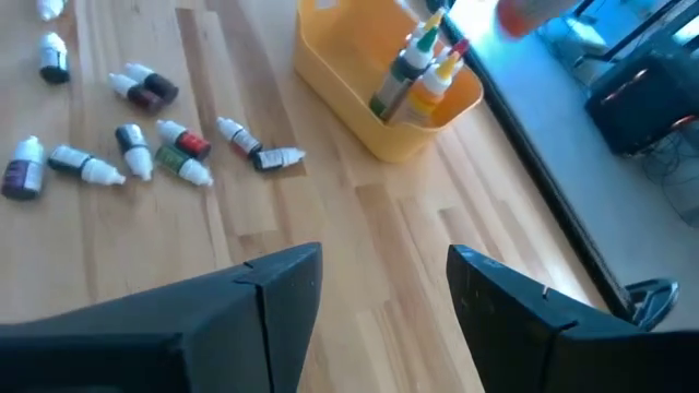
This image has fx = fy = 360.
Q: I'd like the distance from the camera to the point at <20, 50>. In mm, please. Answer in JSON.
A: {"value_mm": 295}
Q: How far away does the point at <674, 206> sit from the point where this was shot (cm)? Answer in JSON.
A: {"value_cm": 243.3}
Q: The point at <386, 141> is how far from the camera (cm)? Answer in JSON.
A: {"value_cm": 36.4}
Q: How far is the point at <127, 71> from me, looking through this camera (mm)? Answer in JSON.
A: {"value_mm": 317}
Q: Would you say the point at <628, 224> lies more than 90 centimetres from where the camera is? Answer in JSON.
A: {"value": true}
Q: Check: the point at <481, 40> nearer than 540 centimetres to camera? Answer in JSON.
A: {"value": true}
